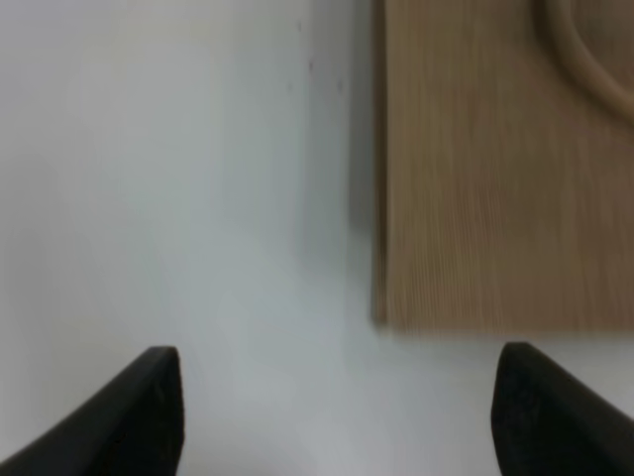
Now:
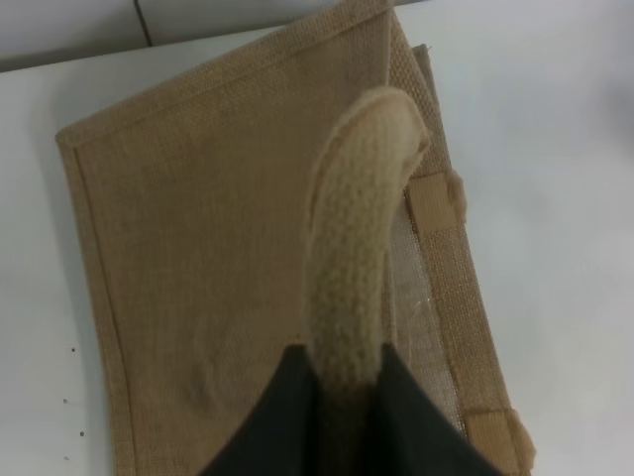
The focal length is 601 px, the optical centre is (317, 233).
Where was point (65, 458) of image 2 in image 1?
[295, 79]
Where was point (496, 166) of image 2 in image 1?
out of view
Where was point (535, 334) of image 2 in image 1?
out of view
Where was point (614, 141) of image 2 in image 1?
out of view
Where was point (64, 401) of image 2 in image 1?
[303, 22]
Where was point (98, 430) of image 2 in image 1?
[334, 59]
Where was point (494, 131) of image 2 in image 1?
out of view
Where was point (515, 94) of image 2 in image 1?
out of view
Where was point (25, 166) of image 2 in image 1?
out of view
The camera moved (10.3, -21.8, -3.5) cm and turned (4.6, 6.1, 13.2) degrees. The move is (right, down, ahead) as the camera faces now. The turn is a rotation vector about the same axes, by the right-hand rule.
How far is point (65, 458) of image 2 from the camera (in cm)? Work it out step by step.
Same point in image 1: (295, 79)
Lens distortion: small
With the camera's turn undone = (295, 79) rotated by (-4.6, -6.1, -13.2) degrees = (203, 144)
Shift in y = 144 − 458 = -314 px
Pixels from centre = 144 − 233 = -89 px
Depth = (focal length × move down − pixels from centre × move ahead) / shift = (601 × (-21.8) − (-89) × (-3.5)) / (-314) = (-13101.8 − 311.5) / (-314) = -13413.3 / (-314) = 42.7 cm
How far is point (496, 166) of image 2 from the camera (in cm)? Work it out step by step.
Same point in image 1: out of view, so can't triangulate
Depth ≈ 40.2 cm
